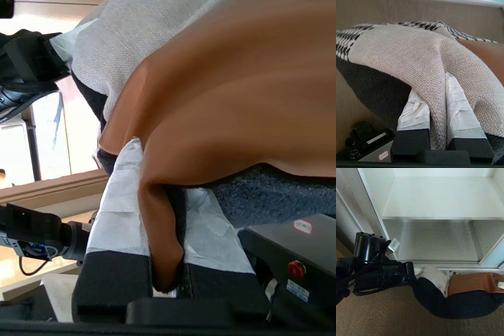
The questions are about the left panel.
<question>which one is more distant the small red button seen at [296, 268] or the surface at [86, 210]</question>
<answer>The farther one is the surface at [86, 210].</answer>
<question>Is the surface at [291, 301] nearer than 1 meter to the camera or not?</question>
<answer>Yes.</answer>
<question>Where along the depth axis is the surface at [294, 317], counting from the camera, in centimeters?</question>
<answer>57.7 centimeters or so.</answer>
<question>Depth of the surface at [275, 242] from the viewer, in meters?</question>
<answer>Estimated at 0.564 meters.</answer>
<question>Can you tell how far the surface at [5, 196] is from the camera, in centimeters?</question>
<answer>Close to 131.5 centimeters.</answer>
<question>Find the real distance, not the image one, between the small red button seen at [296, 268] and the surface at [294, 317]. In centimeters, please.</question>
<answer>Best guess: 11.5 centimeters.</answer>
